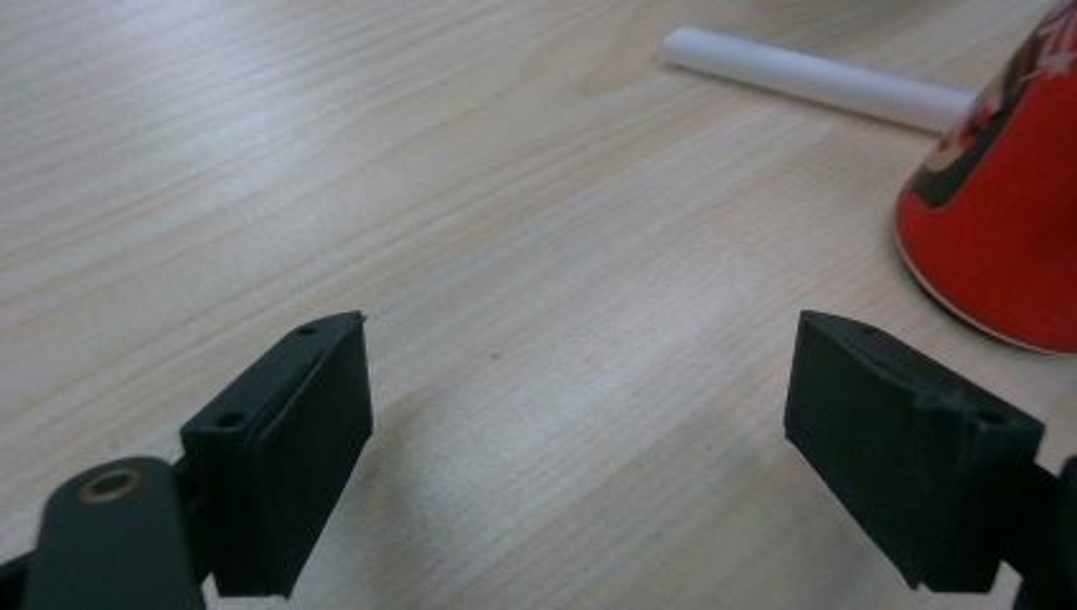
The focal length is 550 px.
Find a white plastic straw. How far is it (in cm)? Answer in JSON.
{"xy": [816, 77], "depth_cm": 15.9}
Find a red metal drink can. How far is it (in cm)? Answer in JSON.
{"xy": [1004, 214], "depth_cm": 10.9}
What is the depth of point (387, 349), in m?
0.120
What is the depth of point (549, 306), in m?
0.126
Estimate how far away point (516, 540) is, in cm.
10.0
